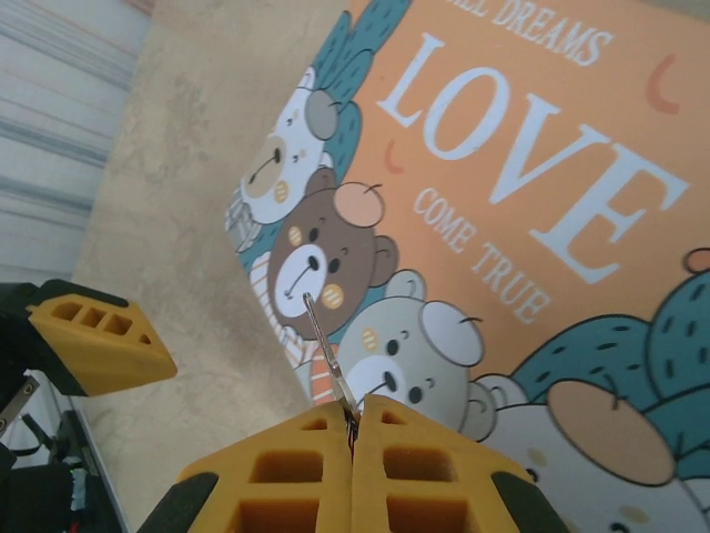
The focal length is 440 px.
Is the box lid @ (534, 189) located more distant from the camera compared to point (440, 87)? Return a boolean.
false
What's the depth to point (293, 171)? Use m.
0.160 m
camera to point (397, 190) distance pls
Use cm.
12.5 cm
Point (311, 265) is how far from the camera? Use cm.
14.4 cm
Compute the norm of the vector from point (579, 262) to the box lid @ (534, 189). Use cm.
2.0 cm
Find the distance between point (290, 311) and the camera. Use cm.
14.7 cm
